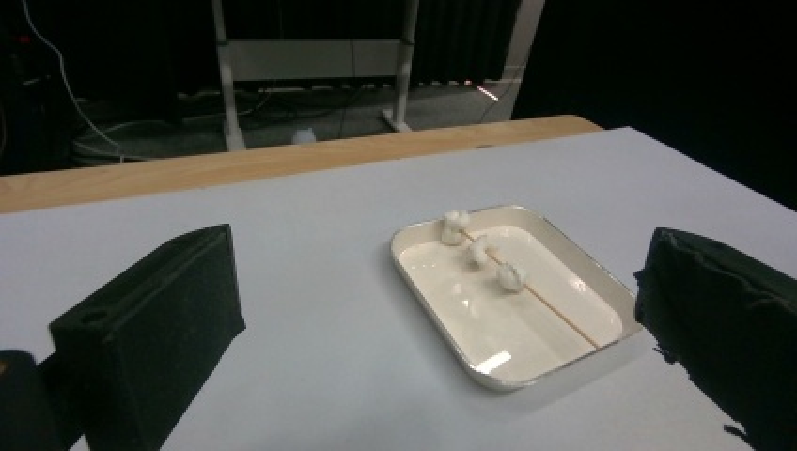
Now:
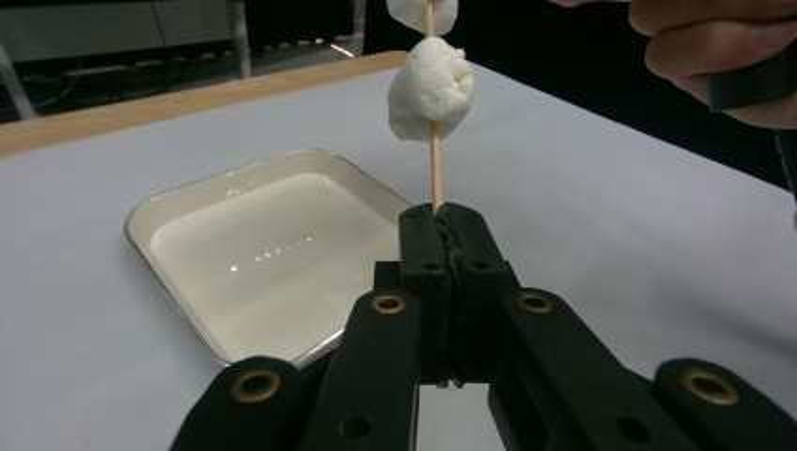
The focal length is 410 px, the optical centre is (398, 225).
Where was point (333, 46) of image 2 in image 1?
[480, 88]
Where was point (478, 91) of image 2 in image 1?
[660, 168]
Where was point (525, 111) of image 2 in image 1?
[711, 197]
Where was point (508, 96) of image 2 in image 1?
[692, 178]
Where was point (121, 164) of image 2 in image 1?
[367, 193]
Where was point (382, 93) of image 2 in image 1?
[567, 159]
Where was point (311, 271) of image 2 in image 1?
[521, 312]
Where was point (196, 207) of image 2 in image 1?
[428, 240]
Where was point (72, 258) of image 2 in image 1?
[346, 262]
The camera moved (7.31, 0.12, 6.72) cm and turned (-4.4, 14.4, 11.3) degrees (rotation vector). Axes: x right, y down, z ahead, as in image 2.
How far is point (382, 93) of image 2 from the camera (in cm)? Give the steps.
In image 1: (567, 159)
Lens distortion: small
With the camera's turn undone = (567, 159) rotated by (4.4, -14.4, -11.3) degrees = (440, 111)
Disparity in x = 440 − 382 = 58 px
Pixels from centre = 440 − 398 = 42 px
Depth = (focal length × move right − pixels from centre × move ahead) ÷ disparity = (410 × 7.31 − 42 × 6.72) ÷ 58 = (2997.1 − 282.24) ÷ 58 = 2714.86 ÷ 58 = 46.8 cm
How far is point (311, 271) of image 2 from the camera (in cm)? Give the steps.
In image 1: (521, 312)
Lens distortion: small
With the camera's turn undone = (521, 312) rotated by (4.4, -14.4, -11.3) degrees = (425, 262)
Disparity in x = 425 − 311 = 114 px
Pixels from centre = 425 − 398 = 27 px
Depth = (focal length × move right − pixels from centre × move ahead) ÷ disparity = (410 × 7.31 − 27 × 6.72) ÷ 114 = (2997.1 − 181.44) ÷ 114 = 2815.66 ÷ 114 = 24.7 cm
